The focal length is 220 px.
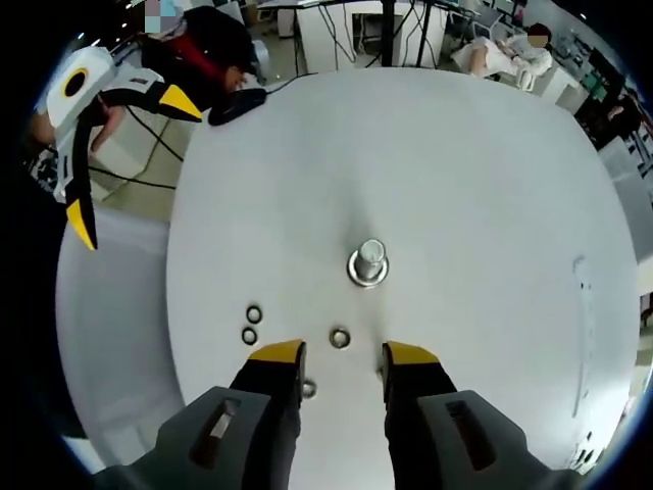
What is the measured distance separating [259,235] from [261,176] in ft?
0.261

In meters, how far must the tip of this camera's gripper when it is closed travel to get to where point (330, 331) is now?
0.066

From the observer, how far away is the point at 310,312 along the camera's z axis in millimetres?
196

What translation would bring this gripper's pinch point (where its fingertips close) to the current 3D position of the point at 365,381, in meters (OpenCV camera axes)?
(0.025, 0.059, 0.047)

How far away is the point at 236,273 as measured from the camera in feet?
0.702

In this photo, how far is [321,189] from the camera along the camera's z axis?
232 mm

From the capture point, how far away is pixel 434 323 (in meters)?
0.182

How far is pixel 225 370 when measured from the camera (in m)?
0.185

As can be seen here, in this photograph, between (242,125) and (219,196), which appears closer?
(219,196)

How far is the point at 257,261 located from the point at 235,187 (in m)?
0.107

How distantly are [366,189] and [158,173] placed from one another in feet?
6.538

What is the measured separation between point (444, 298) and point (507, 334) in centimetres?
9.6

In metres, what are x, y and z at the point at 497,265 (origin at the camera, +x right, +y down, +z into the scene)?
(0.180, 0.017, 0.189)

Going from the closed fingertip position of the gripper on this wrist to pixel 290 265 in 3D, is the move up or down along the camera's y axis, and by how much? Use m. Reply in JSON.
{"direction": "up", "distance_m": 0.046}

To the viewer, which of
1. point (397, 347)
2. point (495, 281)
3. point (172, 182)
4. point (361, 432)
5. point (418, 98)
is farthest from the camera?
point (172, 182)

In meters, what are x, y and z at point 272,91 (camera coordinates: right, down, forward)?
(-0.111, -0.287, 0.304)

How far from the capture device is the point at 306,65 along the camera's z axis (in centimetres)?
132.1

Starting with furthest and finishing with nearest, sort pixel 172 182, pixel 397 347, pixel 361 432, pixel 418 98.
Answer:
1. pixel 172 182
2. pixel 418 98
3. pixel 361 432
4. pixel 397 347

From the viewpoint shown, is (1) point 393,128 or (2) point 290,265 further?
(1) point 393,128

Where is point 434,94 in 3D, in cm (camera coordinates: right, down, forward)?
(17.2, -26.9, 27.3)

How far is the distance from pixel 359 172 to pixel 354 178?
1.0 cm

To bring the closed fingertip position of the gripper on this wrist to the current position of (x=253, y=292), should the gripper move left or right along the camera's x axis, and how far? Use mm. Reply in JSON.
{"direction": "left", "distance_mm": 86}

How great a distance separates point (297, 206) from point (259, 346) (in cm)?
15.1

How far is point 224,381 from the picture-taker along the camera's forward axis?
0.181 metres

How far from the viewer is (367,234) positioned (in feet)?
0.698

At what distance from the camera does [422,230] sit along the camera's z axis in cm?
20.9
